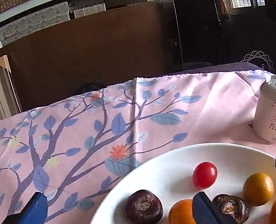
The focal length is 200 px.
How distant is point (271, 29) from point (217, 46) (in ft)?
1.416

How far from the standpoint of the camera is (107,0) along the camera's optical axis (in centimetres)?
101.0

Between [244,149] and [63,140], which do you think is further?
[63,140]

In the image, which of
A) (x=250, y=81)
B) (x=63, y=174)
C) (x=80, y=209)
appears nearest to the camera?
(x=80, y=209)

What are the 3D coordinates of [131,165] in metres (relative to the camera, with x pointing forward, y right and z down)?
(0.265, -0.008, 0.072)

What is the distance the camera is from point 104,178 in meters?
0.254

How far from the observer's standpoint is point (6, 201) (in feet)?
0.740

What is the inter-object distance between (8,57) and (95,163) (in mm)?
907

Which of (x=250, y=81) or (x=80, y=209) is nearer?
(x=80, y=209)

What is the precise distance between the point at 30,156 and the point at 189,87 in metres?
0.336

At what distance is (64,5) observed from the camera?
85.6 cm

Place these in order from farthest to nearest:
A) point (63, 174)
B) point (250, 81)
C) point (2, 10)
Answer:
point (2, 10) > point (250, 81) > point (63, 174)

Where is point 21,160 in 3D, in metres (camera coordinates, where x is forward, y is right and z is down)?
(0.296, -0.202, 0.079)

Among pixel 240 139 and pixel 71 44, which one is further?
pixel 71 44

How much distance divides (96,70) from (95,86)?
9.0 cm

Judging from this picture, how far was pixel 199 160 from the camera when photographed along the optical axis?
0.745ft

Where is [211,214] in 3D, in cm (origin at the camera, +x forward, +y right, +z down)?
(8.4, 3.7, 4.9)

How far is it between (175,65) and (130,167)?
34.14 inches

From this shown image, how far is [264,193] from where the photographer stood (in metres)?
0.163

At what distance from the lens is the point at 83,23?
869mm

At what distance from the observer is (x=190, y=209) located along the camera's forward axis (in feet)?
0.532

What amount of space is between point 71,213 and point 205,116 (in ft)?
0.851

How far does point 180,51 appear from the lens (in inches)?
37.18
